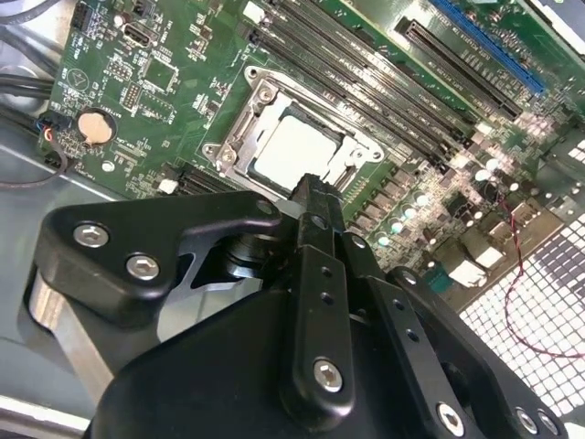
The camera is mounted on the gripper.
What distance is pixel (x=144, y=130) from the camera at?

About 22.8 cm.

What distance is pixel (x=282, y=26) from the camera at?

About 19.4 cm.

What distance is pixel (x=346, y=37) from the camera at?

About 19.8 cm.

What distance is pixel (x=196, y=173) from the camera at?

About 24.1 cm.

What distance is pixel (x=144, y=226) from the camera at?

About 7.9 cm.

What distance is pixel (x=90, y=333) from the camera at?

About 6.4 cm.

